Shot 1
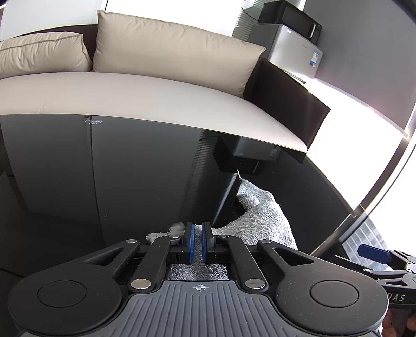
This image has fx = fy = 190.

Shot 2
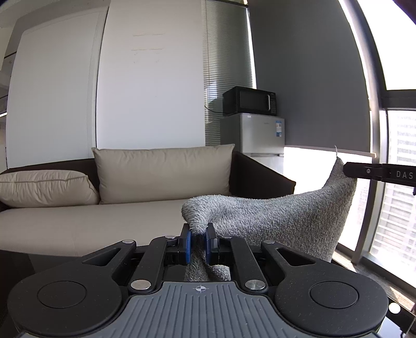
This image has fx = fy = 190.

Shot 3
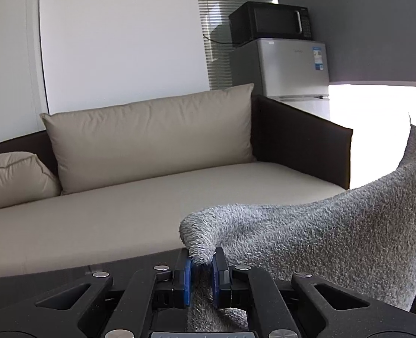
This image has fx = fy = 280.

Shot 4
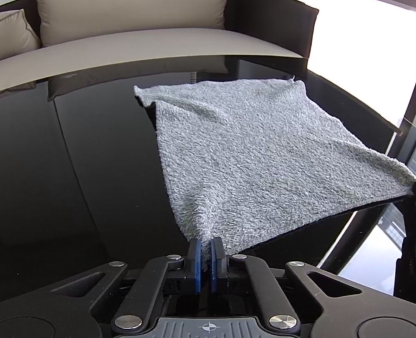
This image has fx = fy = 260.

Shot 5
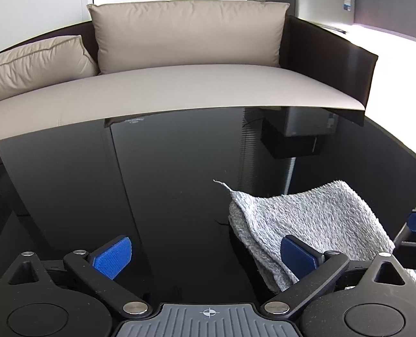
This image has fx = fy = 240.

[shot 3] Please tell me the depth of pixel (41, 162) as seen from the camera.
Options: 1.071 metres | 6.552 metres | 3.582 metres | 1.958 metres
1.071 metres

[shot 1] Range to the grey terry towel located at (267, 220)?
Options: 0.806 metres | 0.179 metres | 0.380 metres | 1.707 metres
0.179 metres

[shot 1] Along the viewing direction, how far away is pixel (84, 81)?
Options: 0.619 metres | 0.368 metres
0.619 metres

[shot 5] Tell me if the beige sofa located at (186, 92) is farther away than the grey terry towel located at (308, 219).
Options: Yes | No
Yes

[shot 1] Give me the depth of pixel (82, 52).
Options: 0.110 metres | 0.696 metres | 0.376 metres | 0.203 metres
0.696 metres

